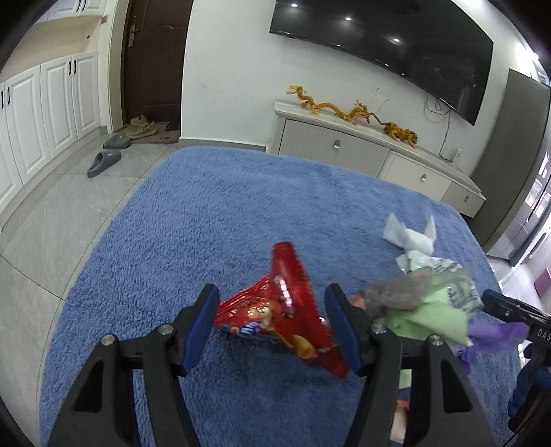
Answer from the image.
Is it more than 20 centimeters from the camera to the red snack wrapper @ <278, 316>?
no

the depth at the green wrapper @ <430, 316>?
10.4 centimeters

what is distance of the blue plush cover @ <207, 224> to the camera
19.7 centimeters

